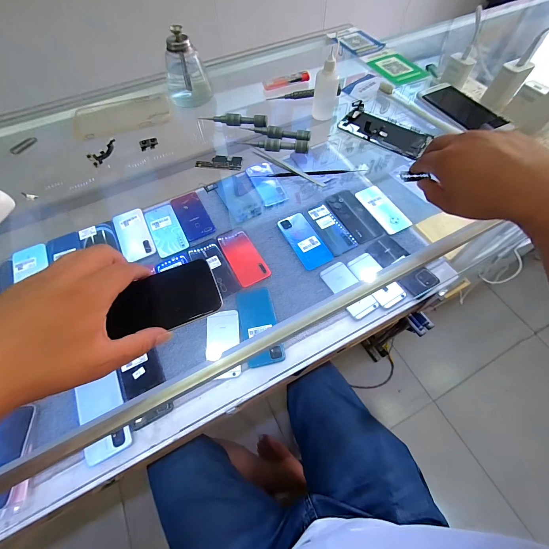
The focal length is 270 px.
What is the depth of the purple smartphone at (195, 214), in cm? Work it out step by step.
Opposite edges: (183, 195), (203, 237)
True size across the line of sight ≈ 12.3 cm
Size in pixels = √((203 − 183)² + (237 − 195)²) = 47 px
Depth = focal length × true size / size in pixels = 270 × 12.3 / 47 = 70.7 cm
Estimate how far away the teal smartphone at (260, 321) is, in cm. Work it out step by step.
Opposite edges: (250, 290), (268, 365)
True size across the line of sight ≈ 16.0 cm
Size in pixels = √((268 − 250)² + (365 − 290)²) = 77 px
Depth = focal length × true size / size in pixels = 270 × 16.0 / 77 = 56.1 cm
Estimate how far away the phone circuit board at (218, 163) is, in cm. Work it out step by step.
Opposite edges: (196, 161), (242, 164)
True size across the line of sight ≈ 6.8 cm
Size in pixels = √((242 − 196)² + (164 − 161)²) = 46 px
Depth = focal length × true size / size in pixels = 270 × 6.8 / 46 = 39.9 cm
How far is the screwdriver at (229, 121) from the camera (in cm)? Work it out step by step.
Opposite edges: (199, 118), (267, 122)
True size across the line of sight ≈ 10.9 cm
Size in pixels = √((267 − 199)² + (122 − 118)²) = 68 px
Depth = focal length × true size / size in pixels = 270 × 10.9 / 68 = 43.3 cm
